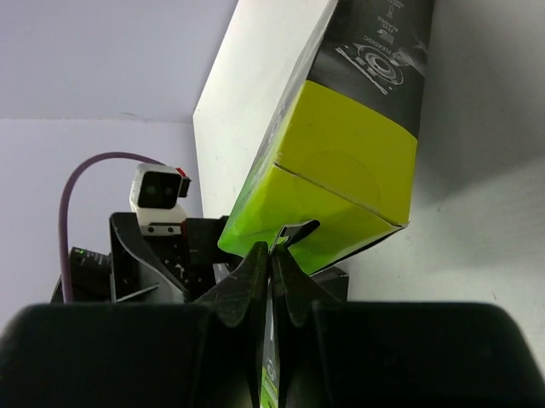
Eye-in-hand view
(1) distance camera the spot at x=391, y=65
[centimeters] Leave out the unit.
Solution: 14.6
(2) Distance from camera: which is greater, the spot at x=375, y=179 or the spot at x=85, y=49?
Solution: spot at x=85, y=49
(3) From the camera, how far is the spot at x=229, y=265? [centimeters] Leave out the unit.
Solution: 33.0
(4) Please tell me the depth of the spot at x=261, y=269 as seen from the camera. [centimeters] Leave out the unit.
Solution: 11.0
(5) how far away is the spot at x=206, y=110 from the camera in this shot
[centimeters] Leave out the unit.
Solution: 77.8
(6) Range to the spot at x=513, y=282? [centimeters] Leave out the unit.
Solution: 17.3
